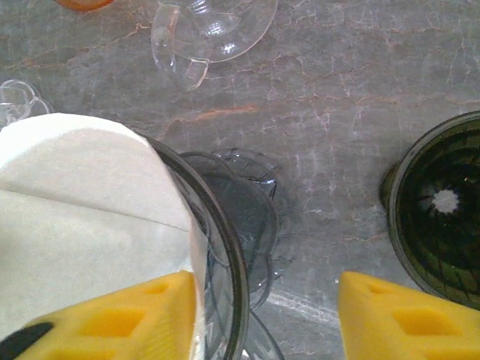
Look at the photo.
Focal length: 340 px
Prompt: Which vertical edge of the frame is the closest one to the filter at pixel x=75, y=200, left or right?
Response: left

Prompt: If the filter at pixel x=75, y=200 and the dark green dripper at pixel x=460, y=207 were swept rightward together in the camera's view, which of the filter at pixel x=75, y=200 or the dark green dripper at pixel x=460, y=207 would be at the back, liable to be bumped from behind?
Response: the filter

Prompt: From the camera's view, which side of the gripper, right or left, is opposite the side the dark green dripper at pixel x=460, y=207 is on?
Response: left

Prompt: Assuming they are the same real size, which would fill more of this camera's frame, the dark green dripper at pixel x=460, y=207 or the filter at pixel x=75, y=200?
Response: the filter

